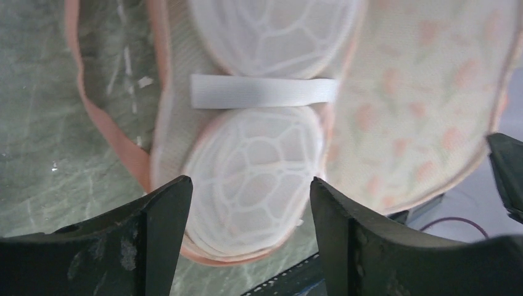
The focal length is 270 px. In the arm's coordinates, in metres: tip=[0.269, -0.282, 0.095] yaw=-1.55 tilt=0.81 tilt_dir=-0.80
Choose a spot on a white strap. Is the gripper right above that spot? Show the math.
White strap: at (218, 92)
Going straight down, the gripper lands at: (198, 146)
Gap right in the image: about 0.021 m
Gap up in the image: about 0.038 m
Image right, in the arm's axes = (cos(yaw), sin(yaw)) = (cos(-1.55), sin(-1.55)) = (0.021, -1.000)
Image up, in the arm's axes = (-sin(yaw), cos(yaw)) = (1.000, 0.021)
Move = gap right * image right + gap up * image up = 0.021 * (0.021, -1.000) + 0.038 * (1.000, 0.021) = (0.038, -0.020) m
New position = tip + move = (0.269, -0.282) + (0.038, -0.020) = (0.307, -0.302) m
Distance to move = sqrt(0.038^2 + (-0.020)^2) = 0.043 m
Lined up (within 0.02 m)? 0.043 >= 0.02, so no
